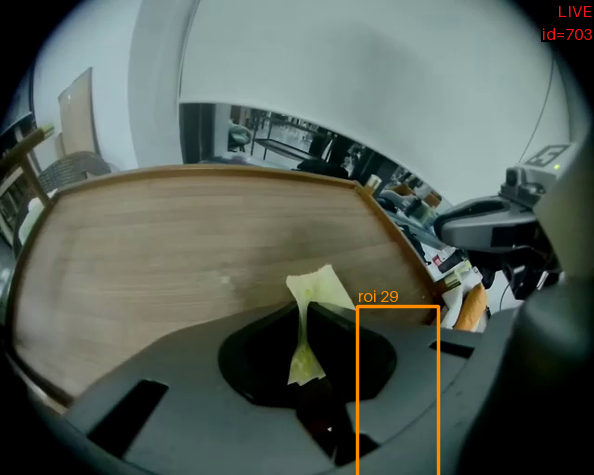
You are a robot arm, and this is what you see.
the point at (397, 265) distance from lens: 18.0cm.
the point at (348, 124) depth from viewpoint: 38.5cm.
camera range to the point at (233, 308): 9.6cm.
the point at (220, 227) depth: 13.7cm.
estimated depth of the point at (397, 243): 21.0cm.
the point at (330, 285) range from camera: 12.3cm.
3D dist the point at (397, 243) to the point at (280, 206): 20.1cm.
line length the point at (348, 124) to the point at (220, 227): 51.0cm.
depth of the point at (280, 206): 18.3cm.
